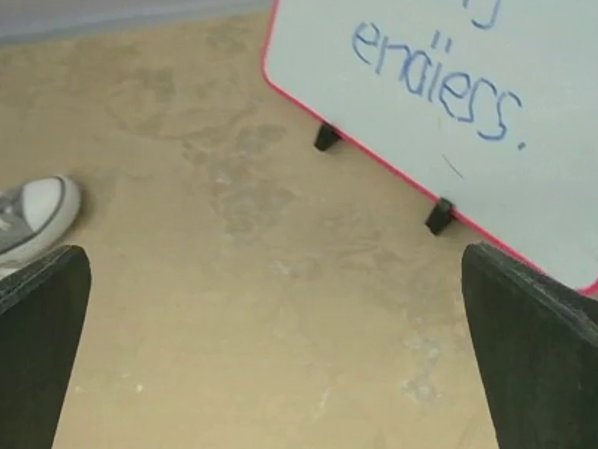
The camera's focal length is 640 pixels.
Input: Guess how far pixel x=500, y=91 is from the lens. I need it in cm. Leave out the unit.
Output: 52.0
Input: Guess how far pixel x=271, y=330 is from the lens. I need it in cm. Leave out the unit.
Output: 61.9
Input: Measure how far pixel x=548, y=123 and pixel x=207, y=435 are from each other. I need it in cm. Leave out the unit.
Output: 40.3
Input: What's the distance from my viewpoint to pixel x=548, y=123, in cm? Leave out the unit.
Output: 49.8
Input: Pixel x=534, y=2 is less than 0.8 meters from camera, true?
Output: yes
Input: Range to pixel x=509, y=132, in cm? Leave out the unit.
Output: 52.4
